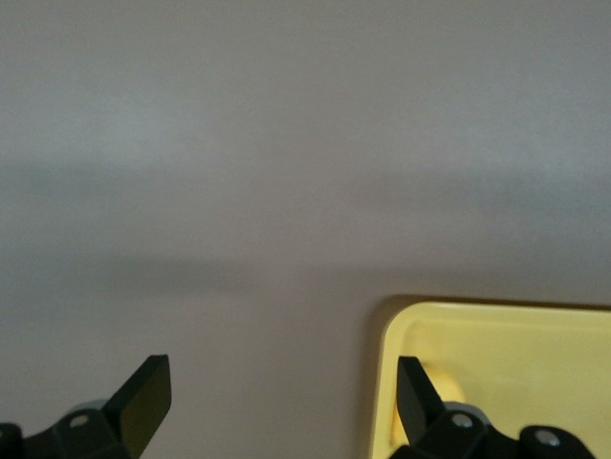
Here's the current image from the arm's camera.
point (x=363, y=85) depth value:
32 centimeters
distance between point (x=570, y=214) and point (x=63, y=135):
44 centimeters
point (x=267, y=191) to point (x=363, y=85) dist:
12 centimeters
